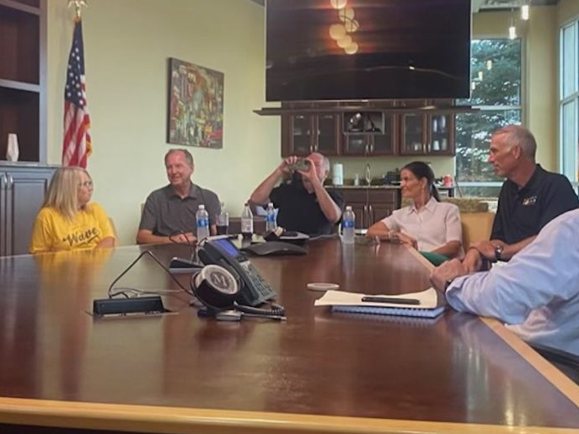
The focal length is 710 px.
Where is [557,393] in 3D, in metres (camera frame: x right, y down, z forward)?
(0.35, 0.23, 0.96)

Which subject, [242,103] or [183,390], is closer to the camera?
[183,390]

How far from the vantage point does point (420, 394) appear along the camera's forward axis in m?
0.95

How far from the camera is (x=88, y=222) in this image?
3701 mm

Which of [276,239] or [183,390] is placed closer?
[183,390]

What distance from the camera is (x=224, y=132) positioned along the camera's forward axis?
8.36 metres

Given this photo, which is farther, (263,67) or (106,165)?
(263,67)

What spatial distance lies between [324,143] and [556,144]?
3.06 metres

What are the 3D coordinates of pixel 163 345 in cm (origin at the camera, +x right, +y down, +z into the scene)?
(-22, 22, 122)

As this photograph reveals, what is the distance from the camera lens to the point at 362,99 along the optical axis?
6.29 meters

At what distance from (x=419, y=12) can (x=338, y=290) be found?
479cm

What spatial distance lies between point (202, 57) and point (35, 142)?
9.99ft

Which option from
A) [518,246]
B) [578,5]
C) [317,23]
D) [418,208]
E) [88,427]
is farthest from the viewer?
[578,5]

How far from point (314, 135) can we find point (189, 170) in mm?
5176

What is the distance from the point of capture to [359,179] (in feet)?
30.9

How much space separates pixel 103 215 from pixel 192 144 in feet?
12.9

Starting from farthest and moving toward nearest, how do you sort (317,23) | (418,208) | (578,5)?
(578,5)
(317,23)
(418,208)

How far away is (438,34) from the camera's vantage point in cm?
613

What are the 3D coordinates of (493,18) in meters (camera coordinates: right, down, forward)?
(2.80, -2.73, 9.87)

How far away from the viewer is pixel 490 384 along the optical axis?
3.29ft

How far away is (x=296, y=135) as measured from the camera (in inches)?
367

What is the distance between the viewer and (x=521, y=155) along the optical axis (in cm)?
349

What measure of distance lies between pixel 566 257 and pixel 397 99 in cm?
478
